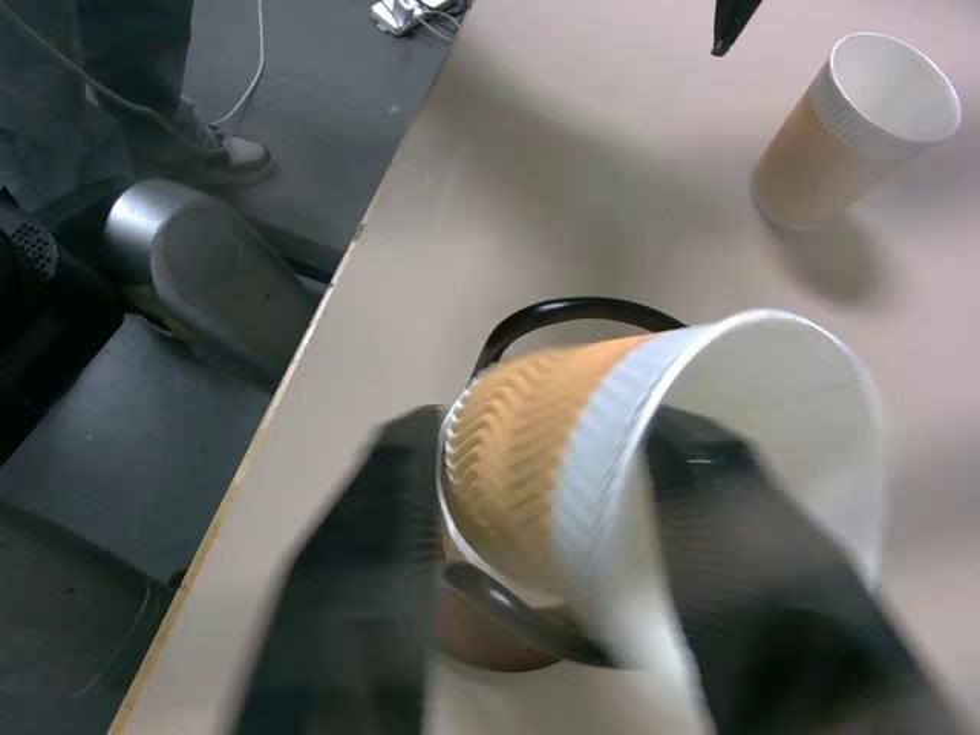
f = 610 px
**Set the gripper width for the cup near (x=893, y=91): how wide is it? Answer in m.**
The cup near (x=893, y=91) is roughly 0.060 m across.

